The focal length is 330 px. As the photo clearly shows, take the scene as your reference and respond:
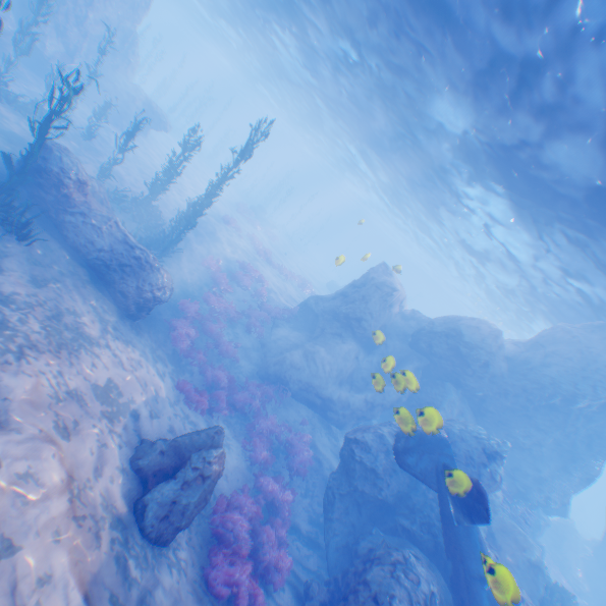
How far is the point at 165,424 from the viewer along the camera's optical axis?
31.6ft

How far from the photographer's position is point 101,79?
23.3 m

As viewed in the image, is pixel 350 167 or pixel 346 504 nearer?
pixel 346 504

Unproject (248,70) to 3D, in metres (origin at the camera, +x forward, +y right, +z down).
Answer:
(44.55, -7.56, -31.75)

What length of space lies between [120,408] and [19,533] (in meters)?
4.24

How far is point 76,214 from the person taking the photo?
35.8 ft

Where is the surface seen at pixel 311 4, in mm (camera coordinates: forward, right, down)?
(15492, 374, -14128)

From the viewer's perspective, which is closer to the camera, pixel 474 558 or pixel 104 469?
pixel 104 469

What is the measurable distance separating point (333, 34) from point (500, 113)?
991cm

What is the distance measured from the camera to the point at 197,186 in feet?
99.1

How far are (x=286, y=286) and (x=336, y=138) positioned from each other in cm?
1744

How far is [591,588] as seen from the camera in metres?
24.6

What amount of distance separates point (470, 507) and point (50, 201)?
15.5 m

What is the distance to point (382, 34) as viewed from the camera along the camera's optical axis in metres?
12.8

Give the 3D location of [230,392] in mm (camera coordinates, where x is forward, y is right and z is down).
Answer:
(14798, -3311, 4104)

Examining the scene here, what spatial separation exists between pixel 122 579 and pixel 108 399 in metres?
3.93

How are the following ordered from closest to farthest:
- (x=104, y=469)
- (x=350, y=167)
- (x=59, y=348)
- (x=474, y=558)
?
(x=104, y=469)
(x=59, y=348)
(x=474, y=558)
(x=350, y=167)

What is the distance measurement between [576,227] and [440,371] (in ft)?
28.9

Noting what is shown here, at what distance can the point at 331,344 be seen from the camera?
1759 centimetres

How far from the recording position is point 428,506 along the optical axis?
37.5 feet

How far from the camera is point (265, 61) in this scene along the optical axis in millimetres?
32144

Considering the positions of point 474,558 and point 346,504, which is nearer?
point 474,558

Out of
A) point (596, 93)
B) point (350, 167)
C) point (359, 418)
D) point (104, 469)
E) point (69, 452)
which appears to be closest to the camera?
point (69, 452)
